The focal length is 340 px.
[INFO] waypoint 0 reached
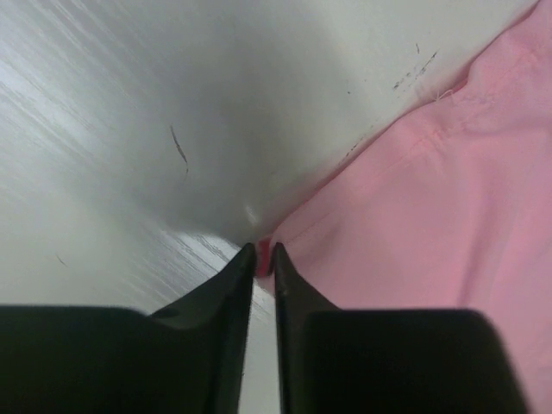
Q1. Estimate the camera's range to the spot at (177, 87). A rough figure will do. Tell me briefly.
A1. Roughly 11 cm from the viewpoint.

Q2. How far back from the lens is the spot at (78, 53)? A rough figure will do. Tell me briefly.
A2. Looks like 10 cm.

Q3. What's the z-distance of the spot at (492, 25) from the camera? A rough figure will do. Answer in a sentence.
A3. It's about 12 cm away.

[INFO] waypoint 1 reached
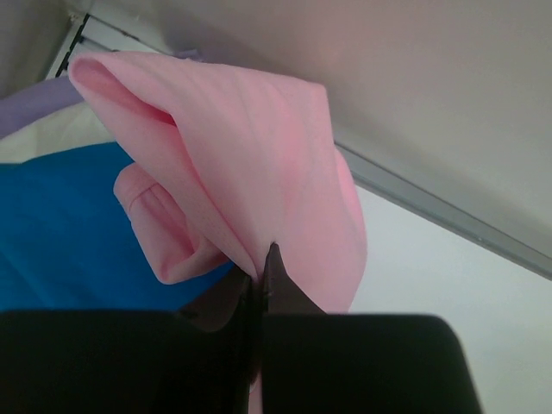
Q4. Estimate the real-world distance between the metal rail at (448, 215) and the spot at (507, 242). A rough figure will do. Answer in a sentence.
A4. It comes to 13 cm.

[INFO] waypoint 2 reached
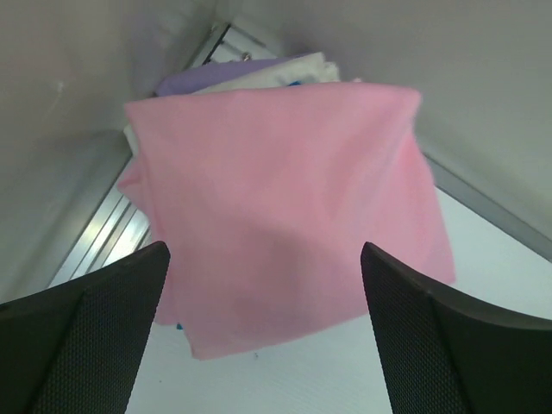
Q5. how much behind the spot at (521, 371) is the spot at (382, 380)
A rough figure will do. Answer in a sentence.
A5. It's 34 cm farther away.

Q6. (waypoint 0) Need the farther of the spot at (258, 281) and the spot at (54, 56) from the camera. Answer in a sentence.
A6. The spot at (258, 281) is farther.

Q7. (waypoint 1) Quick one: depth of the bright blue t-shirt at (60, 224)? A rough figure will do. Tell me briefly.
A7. Estimated at 20 cm.

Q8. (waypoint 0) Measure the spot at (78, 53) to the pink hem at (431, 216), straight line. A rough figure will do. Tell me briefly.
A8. Around 16 cm.

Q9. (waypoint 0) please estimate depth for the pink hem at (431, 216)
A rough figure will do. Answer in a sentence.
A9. It's 17 cm away.

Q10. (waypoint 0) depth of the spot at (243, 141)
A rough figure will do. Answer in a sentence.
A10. The camera is 13 cm from the spot at (243, 141).

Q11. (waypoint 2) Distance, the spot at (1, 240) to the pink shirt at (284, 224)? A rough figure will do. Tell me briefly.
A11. About 18 cm apart.

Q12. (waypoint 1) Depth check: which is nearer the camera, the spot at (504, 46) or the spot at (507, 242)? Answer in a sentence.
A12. The closer one is the spot at (504, 46).

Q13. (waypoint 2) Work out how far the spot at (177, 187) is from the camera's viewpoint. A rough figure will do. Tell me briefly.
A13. Somewhere near 23 cm.

